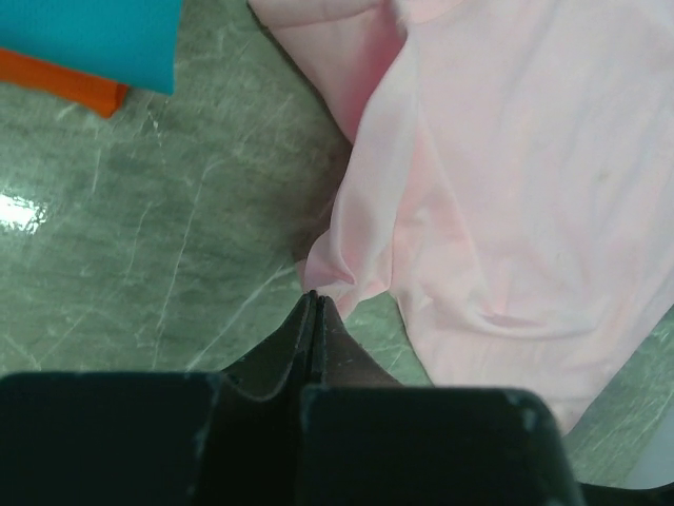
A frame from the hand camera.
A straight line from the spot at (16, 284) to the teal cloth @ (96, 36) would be 0.136 m long.
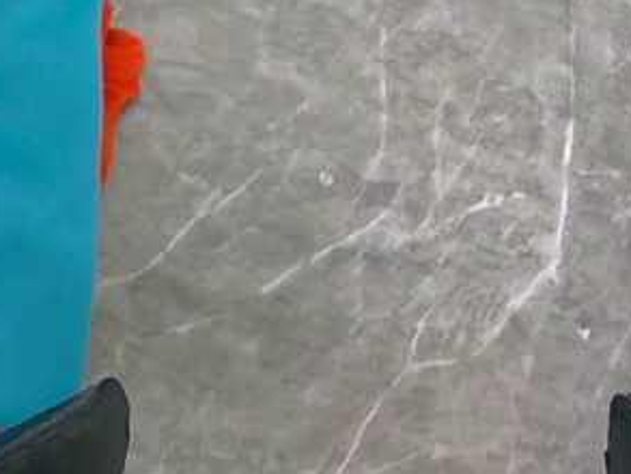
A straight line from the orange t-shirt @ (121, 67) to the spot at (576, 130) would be 0.270 m long.
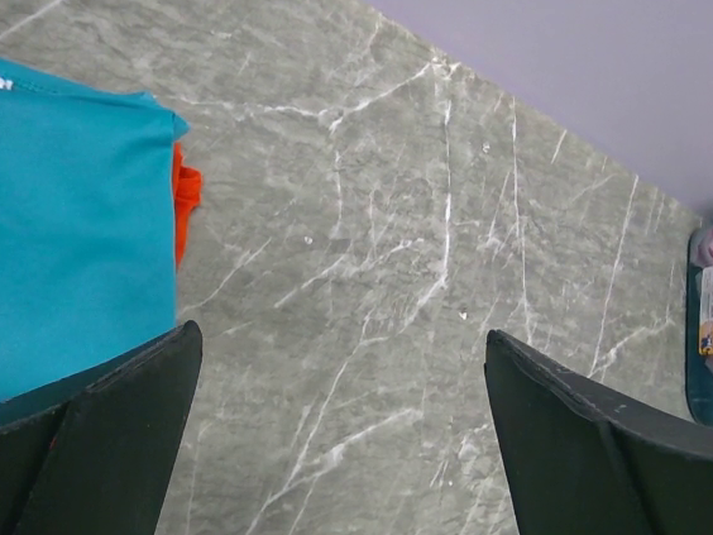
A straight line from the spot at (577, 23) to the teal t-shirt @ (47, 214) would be 0.502 m long.
